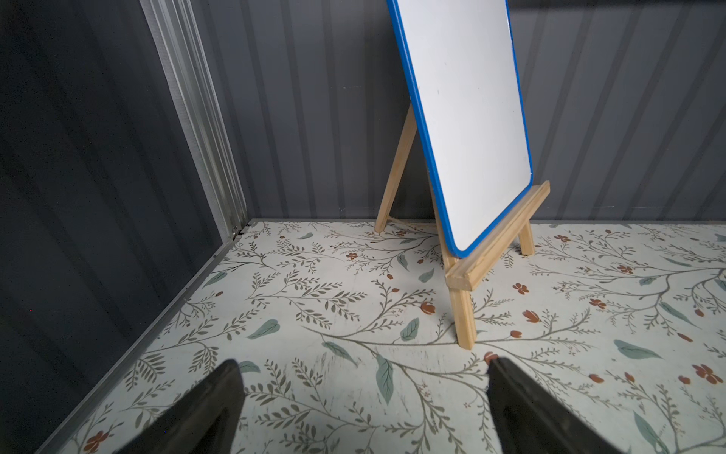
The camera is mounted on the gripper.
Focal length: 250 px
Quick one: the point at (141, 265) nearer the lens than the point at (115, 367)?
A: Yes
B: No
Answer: B
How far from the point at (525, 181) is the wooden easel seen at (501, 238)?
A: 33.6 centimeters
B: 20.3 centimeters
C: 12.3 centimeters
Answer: C
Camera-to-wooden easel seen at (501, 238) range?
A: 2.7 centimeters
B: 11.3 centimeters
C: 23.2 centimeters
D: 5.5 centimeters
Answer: C
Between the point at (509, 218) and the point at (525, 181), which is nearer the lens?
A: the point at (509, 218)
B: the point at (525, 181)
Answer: A
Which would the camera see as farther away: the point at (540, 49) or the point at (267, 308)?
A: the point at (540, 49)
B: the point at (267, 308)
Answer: A
